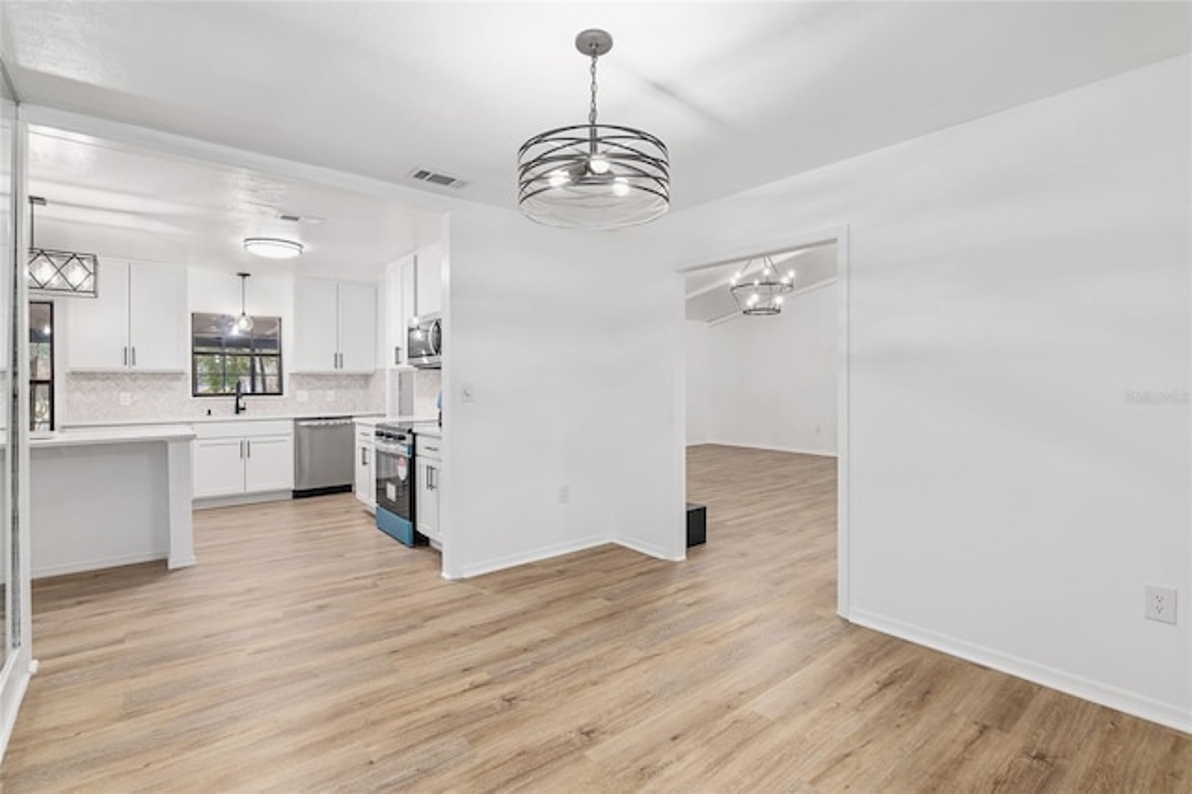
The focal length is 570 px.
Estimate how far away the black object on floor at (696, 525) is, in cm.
451.6
